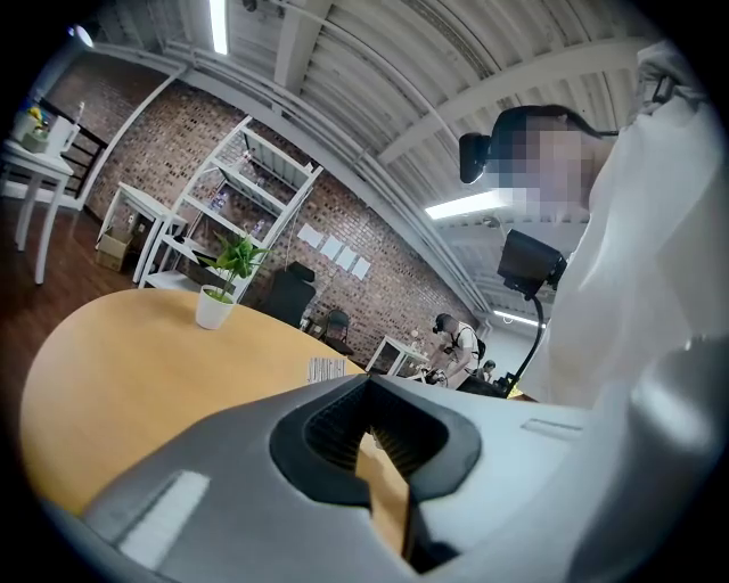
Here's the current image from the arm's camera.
How far does the camera sit from point <221, 246> in m?
Approx. 1.71 m.
What's the depth of point <488, 315> in this frame in m?
Approx. 4.05 m.
Depth reading at point <402, 326> in m?
Approx. 3.30 m.
Range to point <482, 254> in m?
Approx. 2.86 m.
How far into the scene is point <344, 350>, counting from the camera in m?
Approx. 2.16 m.
depth from camera for point <260, 147>
Answer in m.
Approx. 1.32 m.
